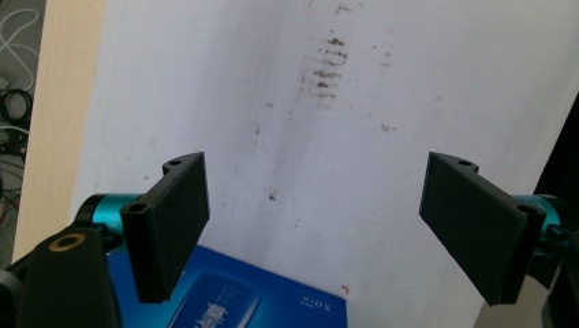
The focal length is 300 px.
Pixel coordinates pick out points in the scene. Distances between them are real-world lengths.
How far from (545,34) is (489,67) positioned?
56mm

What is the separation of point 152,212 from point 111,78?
0.347 m

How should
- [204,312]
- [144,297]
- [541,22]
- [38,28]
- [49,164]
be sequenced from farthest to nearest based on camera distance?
[38,28] → [49,164] → [541,22] → [204,312] → [144,297]

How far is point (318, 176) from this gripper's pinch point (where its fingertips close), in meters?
0.217

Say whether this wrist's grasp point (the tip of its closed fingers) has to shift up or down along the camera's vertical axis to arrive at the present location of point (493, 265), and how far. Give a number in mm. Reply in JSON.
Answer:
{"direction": "down", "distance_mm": 19}

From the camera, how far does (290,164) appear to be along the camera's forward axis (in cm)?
33.1

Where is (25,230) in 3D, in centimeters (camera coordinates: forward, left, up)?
(41.6, 37.4, -9.3)

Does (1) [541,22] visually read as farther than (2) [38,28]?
No

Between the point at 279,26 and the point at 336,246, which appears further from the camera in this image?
the point at 336,246

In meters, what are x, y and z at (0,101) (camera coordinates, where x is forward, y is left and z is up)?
(1.105, 1.083, 0.233)

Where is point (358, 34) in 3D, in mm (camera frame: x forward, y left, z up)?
(303, -71, 133)

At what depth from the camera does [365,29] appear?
0.302 metres

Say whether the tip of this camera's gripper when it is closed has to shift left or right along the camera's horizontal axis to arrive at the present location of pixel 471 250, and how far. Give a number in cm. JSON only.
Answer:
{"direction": "right", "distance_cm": 4.2}

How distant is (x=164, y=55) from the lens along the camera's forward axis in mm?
334

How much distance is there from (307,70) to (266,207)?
0.158 meters

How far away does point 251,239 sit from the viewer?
1.147ft

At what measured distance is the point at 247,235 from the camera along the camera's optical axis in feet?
1.147

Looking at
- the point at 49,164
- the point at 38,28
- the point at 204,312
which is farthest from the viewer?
the point at 38,28

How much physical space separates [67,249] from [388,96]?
301 mm

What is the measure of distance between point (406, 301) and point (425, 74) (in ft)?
0.819

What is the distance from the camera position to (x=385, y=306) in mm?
339

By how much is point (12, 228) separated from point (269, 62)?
1.464 m

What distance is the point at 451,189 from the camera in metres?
0.092

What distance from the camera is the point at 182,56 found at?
13.03 inches

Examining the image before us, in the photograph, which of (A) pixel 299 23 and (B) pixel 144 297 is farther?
(A) pixel 299 23

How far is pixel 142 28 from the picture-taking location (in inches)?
13.11

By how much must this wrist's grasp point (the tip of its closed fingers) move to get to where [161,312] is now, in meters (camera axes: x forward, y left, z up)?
(0.137, 0.118, -0.118)
